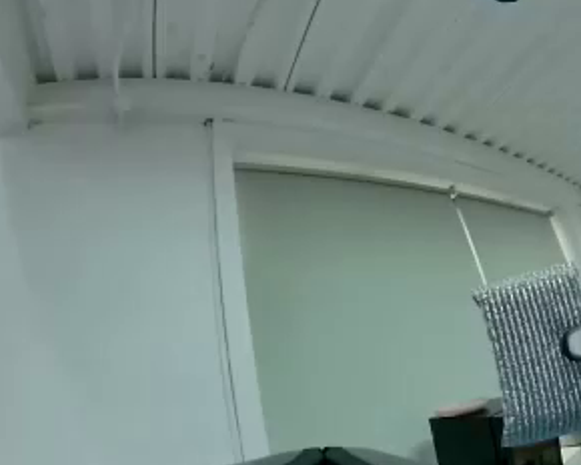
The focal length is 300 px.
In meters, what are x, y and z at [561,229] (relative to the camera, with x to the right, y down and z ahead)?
(3.333, -0.212, 2.994)

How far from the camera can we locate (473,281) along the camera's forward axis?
80.08 inches

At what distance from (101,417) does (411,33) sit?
7.739 feet

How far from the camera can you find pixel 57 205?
127.3cm

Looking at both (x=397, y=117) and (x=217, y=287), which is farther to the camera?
(x=397, y=117)

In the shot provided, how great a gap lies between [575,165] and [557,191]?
396 mm

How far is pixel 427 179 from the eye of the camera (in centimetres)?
230.8

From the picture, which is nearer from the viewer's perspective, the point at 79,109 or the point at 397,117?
the point at 79,109

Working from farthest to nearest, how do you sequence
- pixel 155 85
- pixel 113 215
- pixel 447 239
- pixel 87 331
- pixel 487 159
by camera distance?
pixel 487 159 → pixel 447 239 → pixel 155 85 → pixel 113 215 → pixel 87 331

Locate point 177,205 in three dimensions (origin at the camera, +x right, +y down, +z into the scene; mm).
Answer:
(-539, -140, 1446)

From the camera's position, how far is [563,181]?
10.264 ft

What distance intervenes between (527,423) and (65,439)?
1315 mm

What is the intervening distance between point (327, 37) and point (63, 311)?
1827 mm

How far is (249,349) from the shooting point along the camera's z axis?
1138 millimetres

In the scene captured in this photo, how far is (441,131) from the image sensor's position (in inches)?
94.52

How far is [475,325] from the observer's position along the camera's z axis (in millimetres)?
1816

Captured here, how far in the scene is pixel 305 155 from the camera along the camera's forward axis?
1905mm

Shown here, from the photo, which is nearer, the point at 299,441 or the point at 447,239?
the point at 299,441

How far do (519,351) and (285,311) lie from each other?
4.424ft

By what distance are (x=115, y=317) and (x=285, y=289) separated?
0.811m

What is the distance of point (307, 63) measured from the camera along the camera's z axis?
1.751 meters

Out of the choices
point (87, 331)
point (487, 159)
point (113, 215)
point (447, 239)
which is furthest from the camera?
point (487, 159)

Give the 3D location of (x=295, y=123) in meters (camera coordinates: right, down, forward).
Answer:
(0.026, -0.669, 1.869)
